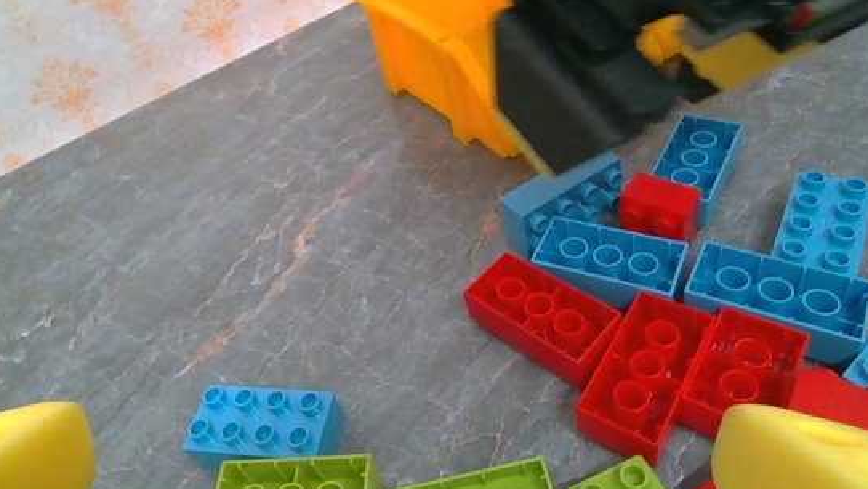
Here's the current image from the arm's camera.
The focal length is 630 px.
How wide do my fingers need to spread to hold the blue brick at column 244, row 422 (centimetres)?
approx. 3.1 centimetres

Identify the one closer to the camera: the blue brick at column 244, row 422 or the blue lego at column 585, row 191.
the blue brick

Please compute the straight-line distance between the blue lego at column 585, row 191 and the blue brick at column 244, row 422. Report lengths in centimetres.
approx. 19.7 centimetres

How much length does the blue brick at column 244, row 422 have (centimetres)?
approx. 6.8 centimetres

